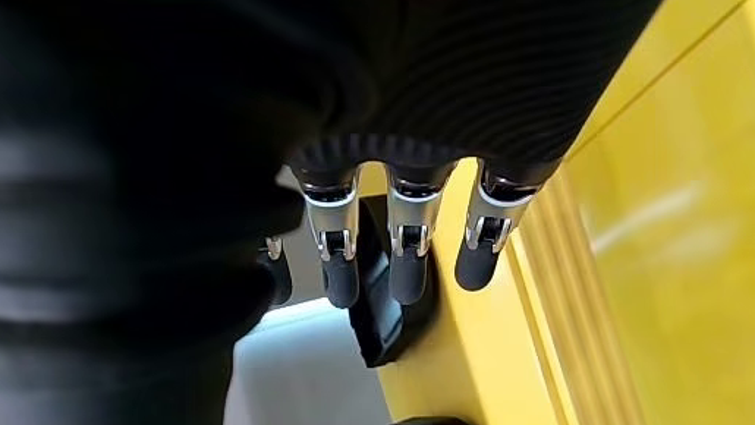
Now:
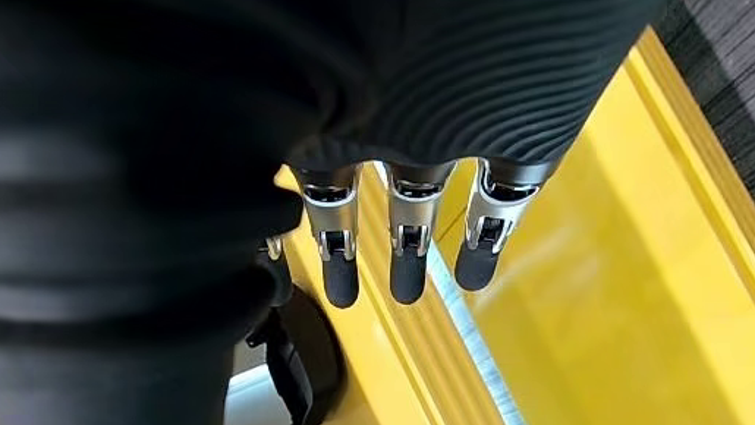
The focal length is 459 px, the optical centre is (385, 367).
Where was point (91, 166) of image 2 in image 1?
on the gripper
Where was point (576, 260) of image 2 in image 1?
[712, 217]
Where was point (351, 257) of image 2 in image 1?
on the gripper
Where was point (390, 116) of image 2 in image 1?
on the gripper
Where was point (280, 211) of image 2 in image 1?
on the gripper
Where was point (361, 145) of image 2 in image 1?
on the gripper
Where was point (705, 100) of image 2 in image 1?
out of view
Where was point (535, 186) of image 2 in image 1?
on the gripper
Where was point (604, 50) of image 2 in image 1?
on the gripper
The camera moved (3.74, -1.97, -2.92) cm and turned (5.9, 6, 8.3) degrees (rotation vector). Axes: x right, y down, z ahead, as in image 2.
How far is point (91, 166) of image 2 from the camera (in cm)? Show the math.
Same point in image 1: it moves with the camera, so can't triangulate
Depth by eye ≈ 4.3 cm
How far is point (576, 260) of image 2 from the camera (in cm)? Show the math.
Same point in image 1: (712, 217)
Lens distortion: small
With the camera's turn undone = (712, 217) rotated by (-5.9, -6, -8.3) degrees = (617, 237)
Parallax in x = 617 - 576 = 41 px
Pixels from centre = 617 - 385 = 232 px
Depth = (focal length * move right - pixels from centre * move ahead) / parallax = (459 * 3.74 - 232 * (-2.92)) / 41 = (1716.66 - (-677.44)) / 41 = 2394.1 / 41 = 58.4 cm
